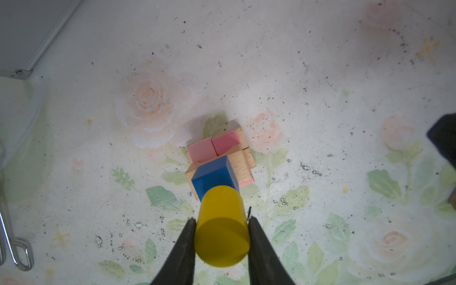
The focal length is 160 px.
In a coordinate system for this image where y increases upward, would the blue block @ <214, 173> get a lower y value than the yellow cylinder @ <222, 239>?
No

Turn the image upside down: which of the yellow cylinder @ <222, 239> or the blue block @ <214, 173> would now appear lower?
The blue block

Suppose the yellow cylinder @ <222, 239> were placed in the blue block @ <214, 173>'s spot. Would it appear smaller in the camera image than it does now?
Yes

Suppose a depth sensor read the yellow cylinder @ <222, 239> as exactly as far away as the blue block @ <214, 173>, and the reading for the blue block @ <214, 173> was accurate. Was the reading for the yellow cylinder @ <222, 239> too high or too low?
Too high

